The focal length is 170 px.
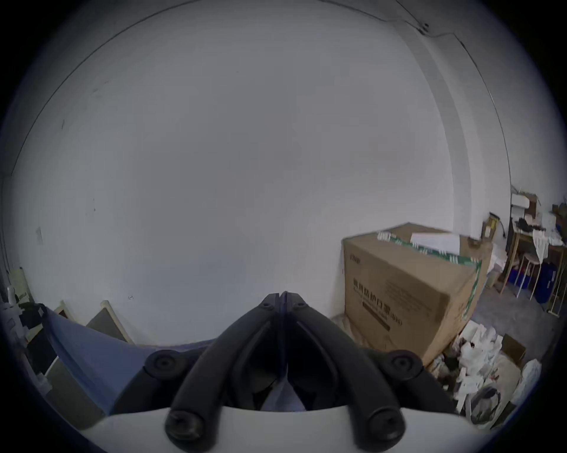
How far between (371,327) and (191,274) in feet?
2.977

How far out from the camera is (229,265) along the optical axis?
29.23 inches

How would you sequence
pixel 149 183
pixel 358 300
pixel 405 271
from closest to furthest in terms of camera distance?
pixel 405 271 → pixel 149 183 → pixel 358 300

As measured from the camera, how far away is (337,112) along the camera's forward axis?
2.335ft

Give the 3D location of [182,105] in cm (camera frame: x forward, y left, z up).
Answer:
(56.8, 48.4, 58.1)

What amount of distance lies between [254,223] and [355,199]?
0.526 metres

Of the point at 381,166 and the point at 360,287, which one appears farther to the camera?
the point at 381,166

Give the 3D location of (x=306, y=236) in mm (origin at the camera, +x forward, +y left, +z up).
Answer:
(795, -110, -47)

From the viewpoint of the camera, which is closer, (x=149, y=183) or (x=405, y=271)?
(x=405, y=271)

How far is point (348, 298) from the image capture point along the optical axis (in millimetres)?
863

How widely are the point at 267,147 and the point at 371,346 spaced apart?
3.562 feet

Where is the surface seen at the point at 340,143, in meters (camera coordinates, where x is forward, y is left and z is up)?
(0.745, -0.289, 0.419)

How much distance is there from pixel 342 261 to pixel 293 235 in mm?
323

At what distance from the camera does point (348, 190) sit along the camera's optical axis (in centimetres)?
79.6

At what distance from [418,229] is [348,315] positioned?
66.3 centimetres

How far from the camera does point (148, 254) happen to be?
65.0 centimetres

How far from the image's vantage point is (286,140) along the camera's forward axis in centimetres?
69.8

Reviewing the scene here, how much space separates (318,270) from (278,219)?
1.110ft

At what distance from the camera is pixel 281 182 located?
28.66 inches

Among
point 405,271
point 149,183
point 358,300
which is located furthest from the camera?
point 358,300

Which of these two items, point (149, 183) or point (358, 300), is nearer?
point (149, 183)

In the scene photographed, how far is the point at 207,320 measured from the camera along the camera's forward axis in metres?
0.760

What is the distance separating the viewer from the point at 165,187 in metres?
0.626
